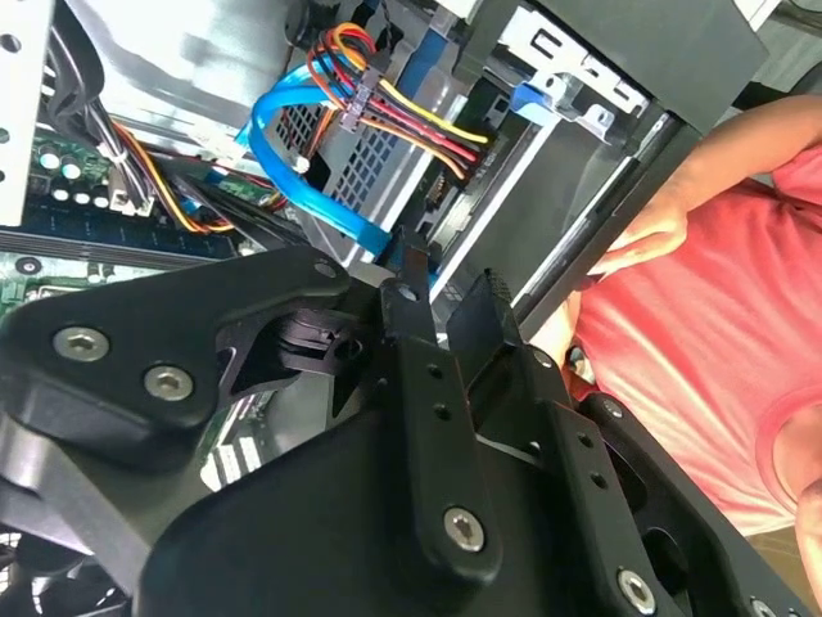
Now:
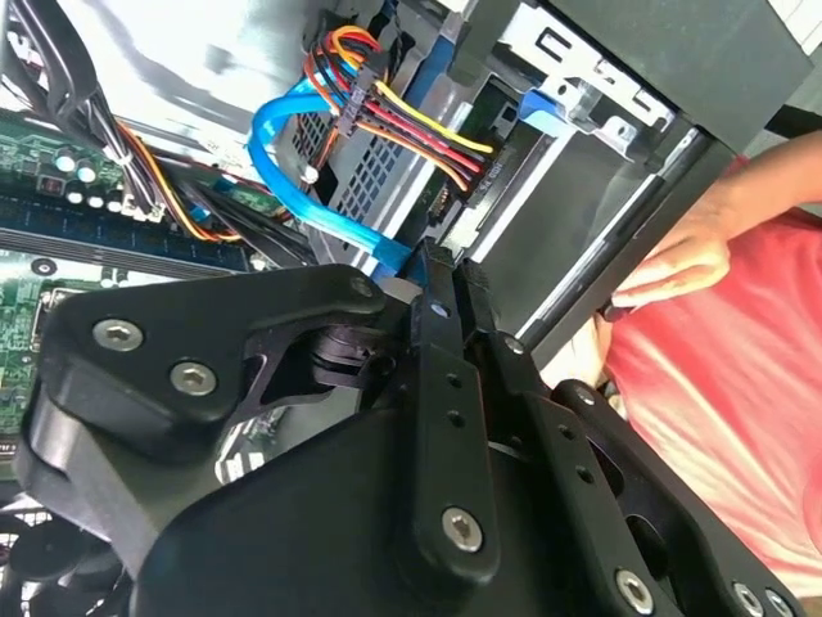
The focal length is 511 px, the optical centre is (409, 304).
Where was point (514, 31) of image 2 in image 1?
[511, 32]
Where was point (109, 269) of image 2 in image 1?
[95, 264]
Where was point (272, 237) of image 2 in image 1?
[265, 226]
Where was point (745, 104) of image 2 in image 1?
[711, 91]
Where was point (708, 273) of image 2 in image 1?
[667, 240]
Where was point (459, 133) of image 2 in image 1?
[454, 124]
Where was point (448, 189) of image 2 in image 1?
[445, 177]
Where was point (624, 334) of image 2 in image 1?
[591, 303]
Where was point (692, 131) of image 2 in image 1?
[664, 116]
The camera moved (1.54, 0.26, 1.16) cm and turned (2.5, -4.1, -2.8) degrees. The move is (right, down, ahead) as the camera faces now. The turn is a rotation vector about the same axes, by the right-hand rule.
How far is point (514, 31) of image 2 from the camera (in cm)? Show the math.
In image 1: (511, 32)
Lens distortion: small
Without the rotation = (511, 32) rotated by (-2.5, 4.1, 2.8) degrees = (560, 62)
Shift in x = 560 - 514 = 46 px
Pixels from centre = 560 - 409 = 151 px
Depth = (focal length × move right - pixels from centre × move ahead) / shift = (511 × 1.54 - 151 × 1.16) / 46 = (786.94 - 175.16) / 46 = 611.78 / 46 = 13.3 cm
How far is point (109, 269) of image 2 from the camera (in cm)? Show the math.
In image 1: (95, 264)
Lens distortion: small
Without the rotation = (95, 264) rotated by (-2.5, 4.1, 2.8) degrees = (146, 274)
Shift in x = 146 - 109 = 37 px
Pixels from centre = 146 - 409 = -263 px
Depth = (focal length × move right - pixels from centre × move ahead) / shift = (511 × 1.54 - (-263) × 1.16) / 37 = (786.94 - (-305.08)) / 37 = 1092.02 / 37 = 29.5 cm
